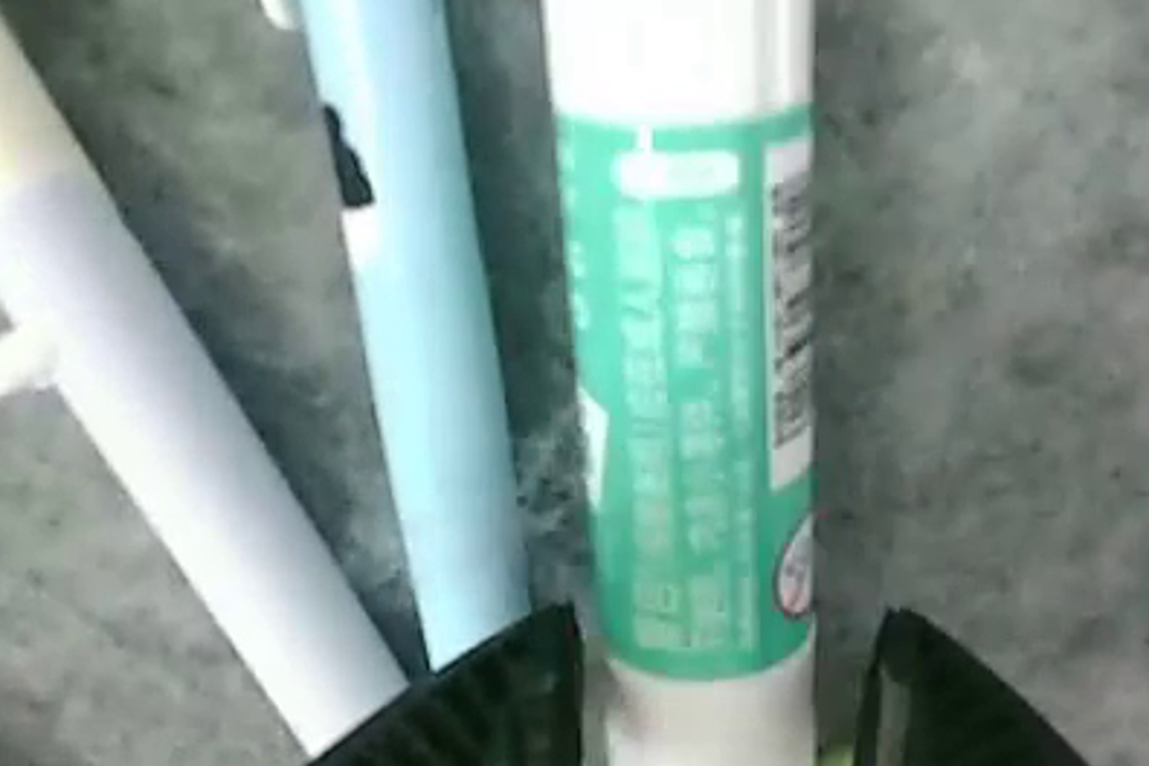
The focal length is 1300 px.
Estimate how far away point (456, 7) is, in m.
0.11
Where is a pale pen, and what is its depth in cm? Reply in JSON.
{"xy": [62, 335], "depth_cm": 11.5}
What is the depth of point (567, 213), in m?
0.10
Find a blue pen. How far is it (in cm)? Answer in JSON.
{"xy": [393, 248], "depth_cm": 10.7}
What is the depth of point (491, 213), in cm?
11.5
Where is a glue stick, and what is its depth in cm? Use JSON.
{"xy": [680, 335], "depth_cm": 10.2}
